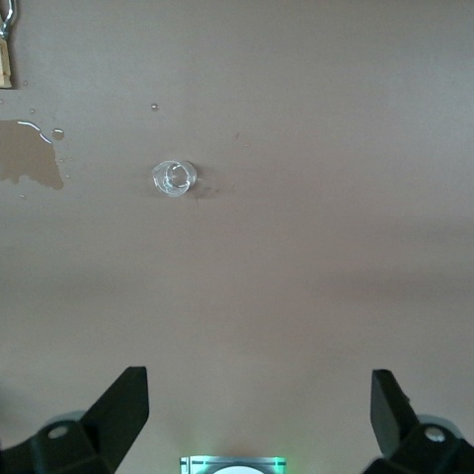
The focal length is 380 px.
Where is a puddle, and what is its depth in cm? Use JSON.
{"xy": [14, 145], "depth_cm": 55.1}
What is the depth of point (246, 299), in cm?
62.8
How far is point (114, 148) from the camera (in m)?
0.557
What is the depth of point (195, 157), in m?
0.566
